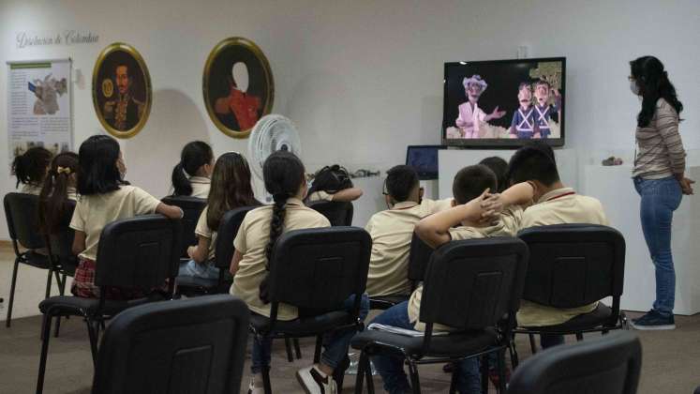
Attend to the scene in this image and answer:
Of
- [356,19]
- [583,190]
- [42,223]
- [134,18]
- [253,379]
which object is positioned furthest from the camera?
[134,18]

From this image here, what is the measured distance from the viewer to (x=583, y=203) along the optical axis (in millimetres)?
3762

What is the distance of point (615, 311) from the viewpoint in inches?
141

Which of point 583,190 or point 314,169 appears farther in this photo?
point 314,169

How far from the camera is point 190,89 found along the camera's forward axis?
889 cm

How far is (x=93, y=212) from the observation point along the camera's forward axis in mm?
4273

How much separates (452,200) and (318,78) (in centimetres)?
448

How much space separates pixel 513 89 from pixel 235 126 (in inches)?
116

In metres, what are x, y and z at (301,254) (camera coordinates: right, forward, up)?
(-0.18, 3.33, -0.21)

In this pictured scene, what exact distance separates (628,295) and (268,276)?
3363mm

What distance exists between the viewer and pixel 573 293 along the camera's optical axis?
3.50 meters

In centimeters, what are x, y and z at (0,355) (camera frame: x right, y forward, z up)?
(-193, 502, -87)

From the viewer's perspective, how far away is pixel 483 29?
710 cm

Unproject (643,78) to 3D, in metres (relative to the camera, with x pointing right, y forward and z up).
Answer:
(1.78, 5.50, 0.72)

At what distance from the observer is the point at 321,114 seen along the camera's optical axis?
318 inches

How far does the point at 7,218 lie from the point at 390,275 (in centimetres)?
274

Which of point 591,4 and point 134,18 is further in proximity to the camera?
point 134,18

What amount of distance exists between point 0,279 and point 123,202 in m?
4.15

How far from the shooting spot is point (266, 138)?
22.6 ft

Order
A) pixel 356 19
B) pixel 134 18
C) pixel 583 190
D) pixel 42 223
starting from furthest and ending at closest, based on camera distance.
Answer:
1. pixel 134 18
2. pixel 356 19
3. pixel 583 190
4. pixel 42 223

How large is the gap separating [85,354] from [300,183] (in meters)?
2.02

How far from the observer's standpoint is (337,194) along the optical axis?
522 centimetres

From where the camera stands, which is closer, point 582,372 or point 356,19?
point 582,372
